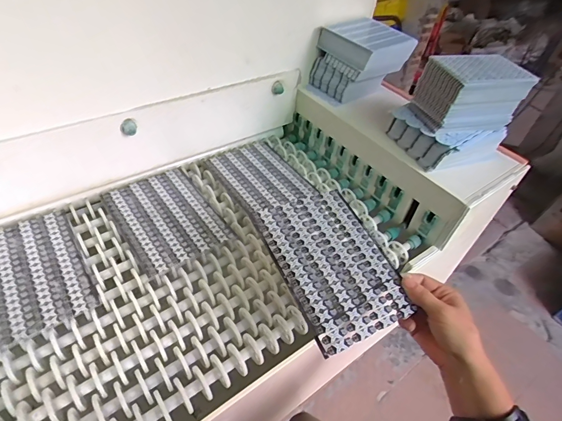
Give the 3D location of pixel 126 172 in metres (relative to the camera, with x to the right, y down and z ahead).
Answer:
(-0.266, -0.066, 0.610)

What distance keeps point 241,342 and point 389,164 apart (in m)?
0.374

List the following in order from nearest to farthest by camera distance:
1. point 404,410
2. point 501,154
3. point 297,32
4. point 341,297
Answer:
point 341,297 → point 501,154 → point 297,32 → point 404,410

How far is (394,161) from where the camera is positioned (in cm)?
59.6

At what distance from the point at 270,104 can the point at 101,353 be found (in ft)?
1.709

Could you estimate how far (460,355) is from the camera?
394 millimetres

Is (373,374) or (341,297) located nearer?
(341,297)

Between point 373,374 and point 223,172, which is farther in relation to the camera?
point 373,374

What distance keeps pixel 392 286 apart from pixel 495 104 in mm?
310

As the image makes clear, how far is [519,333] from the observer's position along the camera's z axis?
1.572 m

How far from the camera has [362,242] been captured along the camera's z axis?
0.463 meters

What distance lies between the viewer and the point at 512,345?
5.118ft

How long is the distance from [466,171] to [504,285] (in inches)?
56.77

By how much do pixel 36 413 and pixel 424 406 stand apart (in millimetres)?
1304

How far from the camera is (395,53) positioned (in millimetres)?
660

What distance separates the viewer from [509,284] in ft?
5.794

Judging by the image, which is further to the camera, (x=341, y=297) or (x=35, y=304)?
(x=35, y=304)

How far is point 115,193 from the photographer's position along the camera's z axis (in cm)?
59.7

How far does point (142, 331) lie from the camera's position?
449mm

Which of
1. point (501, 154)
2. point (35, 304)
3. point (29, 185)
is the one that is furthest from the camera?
point (501, 154)

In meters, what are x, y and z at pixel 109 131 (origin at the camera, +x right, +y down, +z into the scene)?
(-0.263, -0.121, 0.546)

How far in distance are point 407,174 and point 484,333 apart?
1389 mm

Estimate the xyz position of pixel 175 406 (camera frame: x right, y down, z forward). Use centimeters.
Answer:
(-12.0, 22.3, 40.3)
